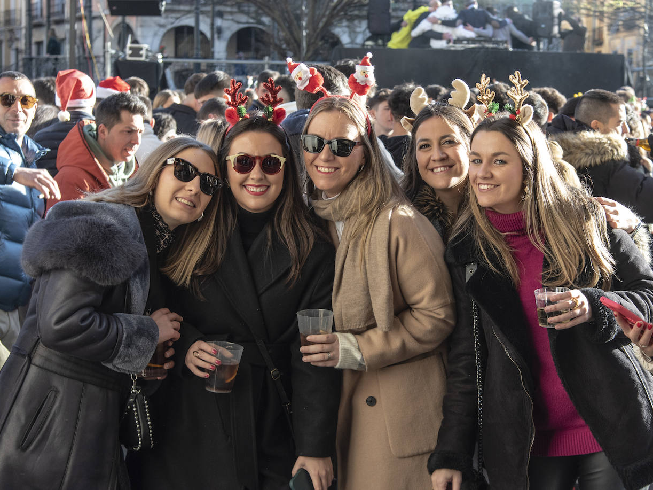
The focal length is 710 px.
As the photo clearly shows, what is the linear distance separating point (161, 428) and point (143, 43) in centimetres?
4075

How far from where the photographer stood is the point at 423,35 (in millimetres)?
16819

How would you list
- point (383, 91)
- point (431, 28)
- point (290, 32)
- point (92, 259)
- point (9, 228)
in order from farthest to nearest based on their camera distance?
point (290, 32) → point (431, 28) → point (383, 91) → point (9, 228) → point (92, 259)

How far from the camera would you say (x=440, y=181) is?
3.08m

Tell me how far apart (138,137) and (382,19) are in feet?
45.5

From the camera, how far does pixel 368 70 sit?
3629 millimetres

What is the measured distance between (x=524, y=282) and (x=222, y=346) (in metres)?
1.16

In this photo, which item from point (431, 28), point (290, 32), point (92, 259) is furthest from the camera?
point (290, 32)

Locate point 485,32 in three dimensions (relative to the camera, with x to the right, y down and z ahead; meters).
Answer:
(3.87, -5.18, 17.45)

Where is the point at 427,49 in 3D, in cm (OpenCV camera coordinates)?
(185, -356, 1308)

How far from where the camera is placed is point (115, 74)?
16.4m

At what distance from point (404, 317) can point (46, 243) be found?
132 centimetres

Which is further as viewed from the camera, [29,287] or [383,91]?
[383,91]

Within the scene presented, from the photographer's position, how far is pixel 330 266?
2842 mm

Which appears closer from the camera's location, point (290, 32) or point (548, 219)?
point (548, 219)

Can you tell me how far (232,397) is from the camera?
8.99ft

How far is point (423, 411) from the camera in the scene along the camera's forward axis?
8.97ft

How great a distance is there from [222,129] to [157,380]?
3.80ft

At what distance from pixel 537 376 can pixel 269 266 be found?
1098 millimetres

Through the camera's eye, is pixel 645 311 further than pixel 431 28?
No

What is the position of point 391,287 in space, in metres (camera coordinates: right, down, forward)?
(0.24, 0.16, 2.66)

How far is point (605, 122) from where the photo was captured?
536cm

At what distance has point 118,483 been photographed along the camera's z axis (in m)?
2.67
